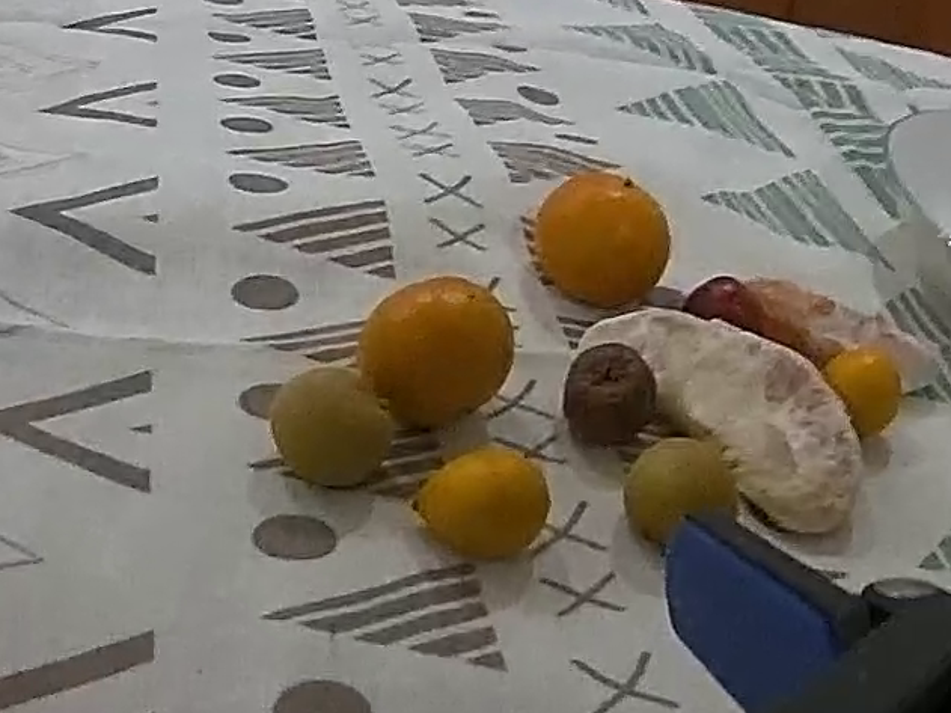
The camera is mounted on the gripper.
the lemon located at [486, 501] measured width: 1.1 inches
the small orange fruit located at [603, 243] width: 1.7 inches
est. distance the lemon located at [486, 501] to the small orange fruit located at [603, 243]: 4.5 inches
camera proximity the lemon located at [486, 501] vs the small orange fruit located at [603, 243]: the lemon
